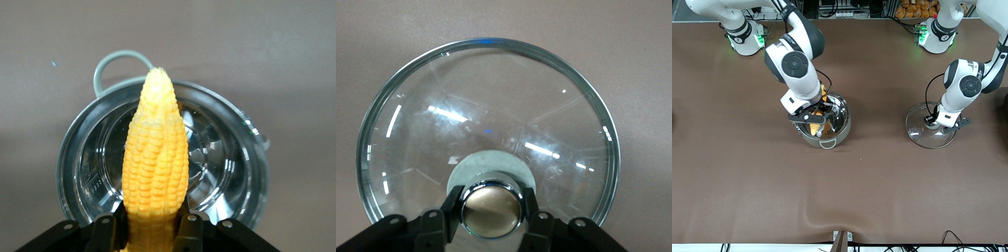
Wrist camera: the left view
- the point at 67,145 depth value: 9 inches
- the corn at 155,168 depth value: 5 inches
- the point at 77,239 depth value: 4 inches
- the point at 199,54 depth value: 13 inches
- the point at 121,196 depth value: 12 inches
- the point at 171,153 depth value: 5 inches
